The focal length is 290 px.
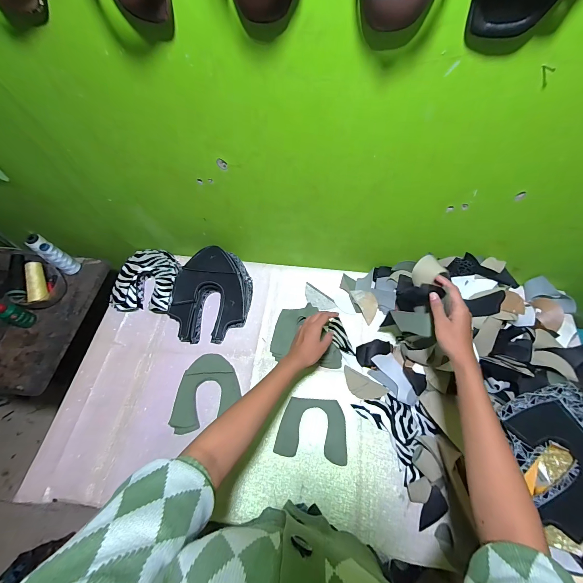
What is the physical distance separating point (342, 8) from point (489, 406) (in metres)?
0.538

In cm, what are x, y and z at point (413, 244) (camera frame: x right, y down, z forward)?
(29.5, -11.5, 69.0)

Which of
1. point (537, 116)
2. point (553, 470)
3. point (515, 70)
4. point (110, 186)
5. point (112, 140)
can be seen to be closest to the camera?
point (515, 70)

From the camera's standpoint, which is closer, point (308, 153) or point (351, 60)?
point (351, 60)

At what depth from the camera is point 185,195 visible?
67.9 cm

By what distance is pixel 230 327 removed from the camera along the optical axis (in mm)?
764

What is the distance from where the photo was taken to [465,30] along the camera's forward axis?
32.9cm

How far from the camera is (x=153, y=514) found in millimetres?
269

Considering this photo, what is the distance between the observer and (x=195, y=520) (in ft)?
1.005

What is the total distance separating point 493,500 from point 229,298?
0.614 meters

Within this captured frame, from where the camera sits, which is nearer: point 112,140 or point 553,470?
point 553,470

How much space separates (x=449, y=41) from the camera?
34.2 centimetres

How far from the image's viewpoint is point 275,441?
25.30 inches

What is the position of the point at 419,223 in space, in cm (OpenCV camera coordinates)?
(28.1, -14.9, 62.5)

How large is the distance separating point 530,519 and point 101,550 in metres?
0.424

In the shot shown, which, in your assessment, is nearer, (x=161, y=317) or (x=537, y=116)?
(x=537, y=116)

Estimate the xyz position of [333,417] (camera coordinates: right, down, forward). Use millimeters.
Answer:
(94, 279, 654)

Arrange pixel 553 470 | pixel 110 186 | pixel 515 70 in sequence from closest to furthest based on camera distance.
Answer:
pixel 515 70
pixel 553 470
pixel 110 186

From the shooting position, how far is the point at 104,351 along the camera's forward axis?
0.762m

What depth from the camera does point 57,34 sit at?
0.420 m

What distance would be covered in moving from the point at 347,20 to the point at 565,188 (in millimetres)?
477

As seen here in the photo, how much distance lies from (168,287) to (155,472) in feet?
1.804

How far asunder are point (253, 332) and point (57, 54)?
2.038 feet
